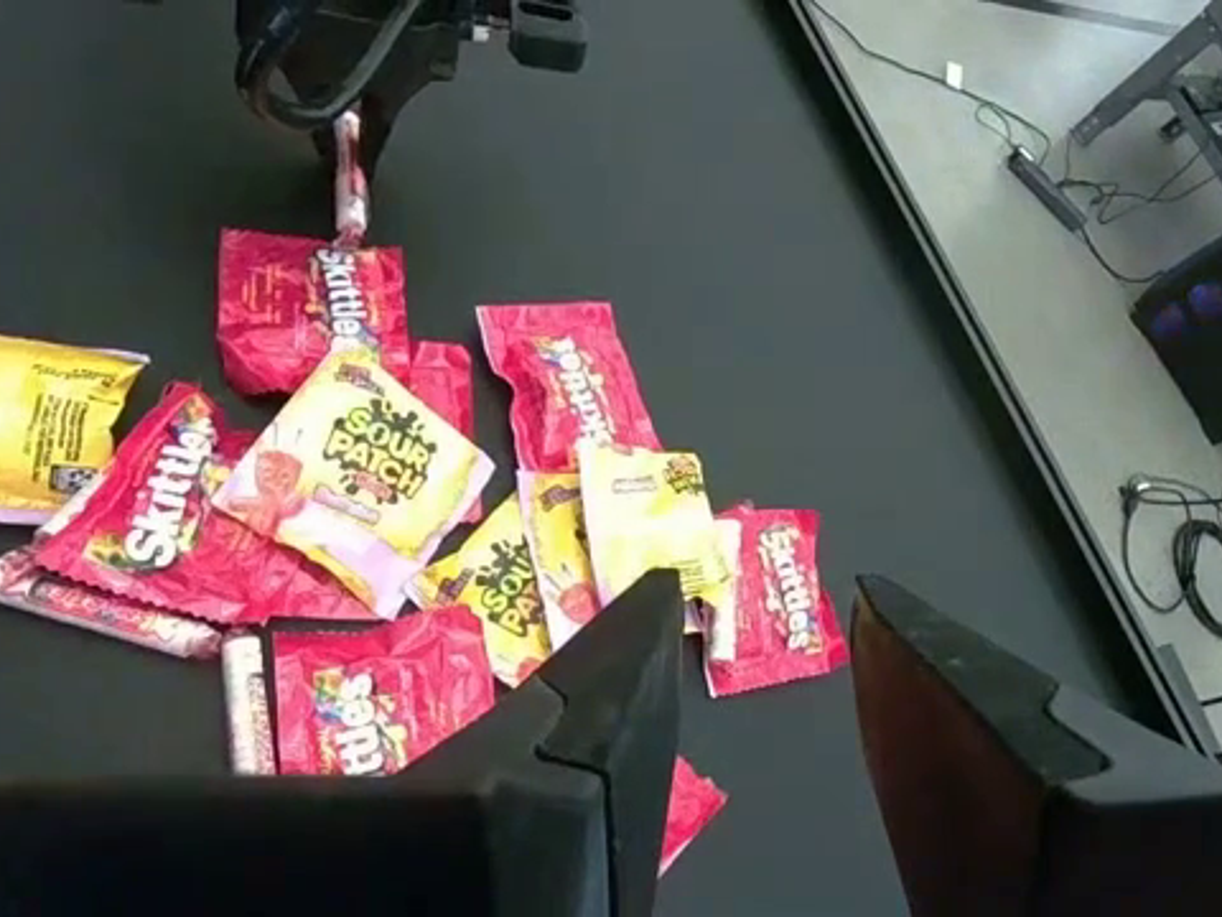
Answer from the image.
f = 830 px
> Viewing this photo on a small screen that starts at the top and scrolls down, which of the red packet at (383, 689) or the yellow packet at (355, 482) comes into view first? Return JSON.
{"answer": "the yellow packet"}
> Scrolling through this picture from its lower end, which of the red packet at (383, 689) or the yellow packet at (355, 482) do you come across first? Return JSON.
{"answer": "the red packet"}
